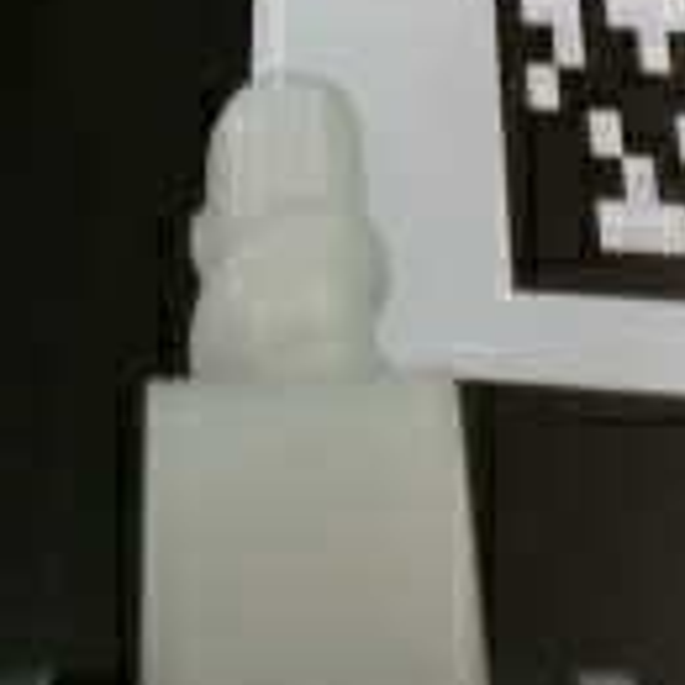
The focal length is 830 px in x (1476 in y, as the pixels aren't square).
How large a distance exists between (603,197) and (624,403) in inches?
0.96

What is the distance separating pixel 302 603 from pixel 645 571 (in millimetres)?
99

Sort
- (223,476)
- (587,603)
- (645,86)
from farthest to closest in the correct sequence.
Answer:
(645,86)
(587,603)
(223,476)

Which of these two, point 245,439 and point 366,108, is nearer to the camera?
point 245,439

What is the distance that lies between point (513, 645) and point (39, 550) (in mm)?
84

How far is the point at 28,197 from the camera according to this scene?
0.16 metres

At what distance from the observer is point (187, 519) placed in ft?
0.25

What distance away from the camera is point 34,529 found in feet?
0.48

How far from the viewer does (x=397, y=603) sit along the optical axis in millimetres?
75

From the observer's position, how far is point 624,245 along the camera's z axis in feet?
0.56

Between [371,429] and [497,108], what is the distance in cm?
10.6

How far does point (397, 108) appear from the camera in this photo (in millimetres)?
172

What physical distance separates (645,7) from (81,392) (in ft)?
0.41

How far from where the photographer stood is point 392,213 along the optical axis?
0.17 m

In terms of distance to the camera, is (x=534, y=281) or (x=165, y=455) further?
(x=534, y=281)

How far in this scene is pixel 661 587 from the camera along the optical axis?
6.07 inches

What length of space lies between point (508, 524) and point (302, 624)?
0.09m

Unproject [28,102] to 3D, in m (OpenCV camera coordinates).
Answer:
(-0.065, -0.028, 0.166)

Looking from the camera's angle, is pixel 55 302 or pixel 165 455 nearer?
pixel 165 455

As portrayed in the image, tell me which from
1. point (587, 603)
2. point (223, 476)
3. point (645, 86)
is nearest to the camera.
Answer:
point (223, 476)

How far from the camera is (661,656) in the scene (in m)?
0.15

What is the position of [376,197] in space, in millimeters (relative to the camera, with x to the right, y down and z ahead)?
(7, -16, 167)

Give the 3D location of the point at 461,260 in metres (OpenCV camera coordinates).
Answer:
(0.023, -0.009, 0.165)
